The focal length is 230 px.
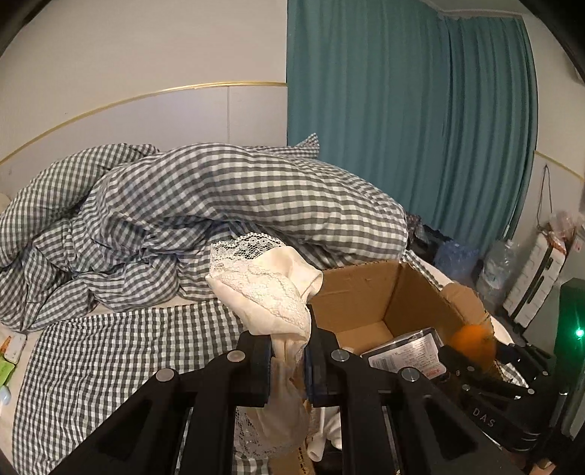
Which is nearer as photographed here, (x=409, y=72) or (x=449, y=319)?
(x=449, y=319)

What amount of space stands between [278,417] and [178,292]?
0.487 meters

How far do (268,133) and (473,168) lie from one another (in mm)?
1824

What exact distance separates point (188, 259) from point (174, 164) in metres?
0.215

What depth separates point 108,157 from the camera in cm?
41.5

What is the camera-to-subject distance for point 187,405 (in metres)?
0.059

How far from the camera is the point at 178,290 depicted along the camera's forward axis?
498mm

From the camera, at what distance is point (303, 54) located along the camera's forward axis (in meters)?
1.092

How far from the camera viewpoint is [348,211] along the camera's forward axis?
1.194ft

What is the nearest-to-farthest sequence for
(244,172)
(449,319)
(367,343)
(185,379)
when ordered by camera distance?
(185,379)
(449,319)
(244,172)
(367,343)

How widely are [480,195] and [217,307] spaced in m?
2.238

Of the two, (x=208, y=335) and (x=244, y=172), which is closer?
(x=244, y=172)

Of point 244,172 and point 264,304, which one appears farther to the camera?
point 244,172

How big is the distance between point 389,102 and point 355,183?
149.0 cm

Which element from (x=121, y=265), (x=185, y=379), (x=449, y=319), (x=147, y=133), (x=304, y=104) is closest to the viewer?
(x=185, y=379)

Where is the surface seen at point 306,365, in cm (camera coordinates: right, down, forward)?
(0.6, 4.9, 8.0)

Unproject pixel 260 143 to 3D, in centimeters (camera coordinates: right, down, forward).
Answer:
(-17.9, -54.4, 125.3)

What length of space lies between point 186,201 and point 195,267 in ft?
0.532

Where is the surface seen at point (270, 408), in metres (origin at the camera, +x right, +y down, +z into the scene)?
(-0.010, 0.083, 0.091)

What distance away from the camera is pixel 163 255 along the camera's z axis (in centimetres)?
44.9

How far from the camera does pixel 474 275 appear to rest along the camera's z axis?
1.512m

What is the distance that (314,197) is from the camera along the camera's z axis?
356 mm

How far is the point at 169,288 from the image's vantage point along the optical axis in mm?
463
